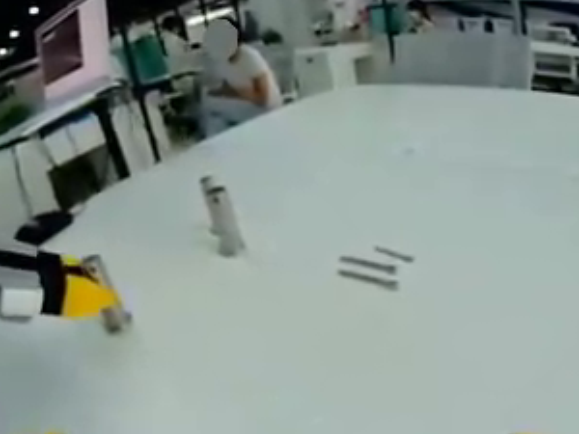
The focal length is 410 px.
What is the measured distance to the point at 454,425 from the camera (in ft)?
0.586

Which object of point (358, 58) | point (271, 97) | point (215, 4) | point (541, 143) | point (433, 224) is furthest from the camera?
point (215, 4)

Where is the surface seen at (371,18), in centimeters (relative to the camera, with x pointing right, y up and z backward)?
(85.2, 207.6, -383.7)

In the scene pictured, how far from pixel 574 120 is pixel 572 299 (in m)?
0.570

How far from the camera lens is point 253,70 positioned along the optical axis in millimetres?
2420

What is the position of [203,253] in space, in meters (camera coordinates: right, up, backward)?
(-0.085, -0.036, -0.401)

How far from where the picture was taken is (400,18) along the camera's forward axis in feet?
12.076

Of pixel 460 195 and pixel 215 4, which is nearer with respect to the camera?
pixel 460 195

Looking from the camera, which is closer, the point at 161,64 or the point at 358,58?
the point at 161,64

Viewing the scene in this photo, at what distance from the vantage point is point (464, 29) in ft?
14.960

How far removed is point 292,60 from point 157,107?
162.0 cm

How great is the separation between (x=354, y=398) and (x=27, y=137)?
28.56 inches

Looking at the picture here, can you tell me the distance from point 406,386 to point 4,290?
0.850ft

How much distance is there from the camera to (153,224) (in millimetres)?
496

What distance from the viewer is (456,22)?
4586mm

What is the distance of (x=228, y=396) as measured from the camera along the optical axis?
227 millimetres

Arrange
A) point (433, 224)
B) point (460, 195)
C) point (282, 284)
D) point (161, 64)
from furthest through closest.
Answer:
point (161, 64), point (460, 195), point (433, 224), point (282, 284)

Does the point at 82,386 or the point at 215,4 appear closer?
the point at 82,386

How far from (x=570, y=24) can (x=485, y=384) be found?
5333 millimetres

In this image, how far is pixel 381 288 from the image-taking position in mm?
298

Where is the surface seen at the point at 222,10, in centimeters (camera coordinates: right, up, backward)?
(-92.1, 300.6, -532.4)

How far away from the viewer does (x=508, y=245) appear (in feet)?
1.033

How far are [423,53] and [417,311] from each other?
1056mm
